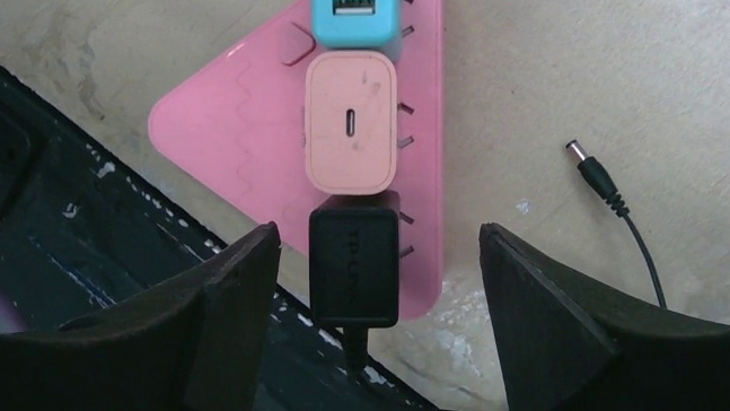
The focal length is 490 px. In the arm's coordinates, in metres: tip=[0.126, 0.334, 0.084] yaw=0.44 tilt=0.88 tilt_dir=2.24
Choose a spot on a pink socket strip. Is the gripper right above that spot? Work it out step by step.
Pink socket strip: pixel (226, 123)
Where the gripper would land: (380, 235)
Gap right in the image ≈ -0.070 m
Gap up in the image ≈ 0.037 m
Image right, in the arm's axes = (cos(yaw), sin(yaw)) = (cos(0.44), sin(0.44)) = (0.905, 0.426)
Image up, in the arm's axes = (-sin(yaw), cos(yaw)) = (-0.426, 0.905)
Move = gap right * image right + gap up * image up = -0.070 * (0.905, 0.426) + 0.037 * (-0.426, 0.905) = (-0.079, 0.004) m
New position = tip + move = (0.126, 0.334) + (-0.079, 0.004) = (0.047, 0.338) m
Length of the move = sqrt((-0.079)^2 + 0.004^2) = 0.079 m
Lined up (within 0.02 m)? 0.079 >= 0.02, so no
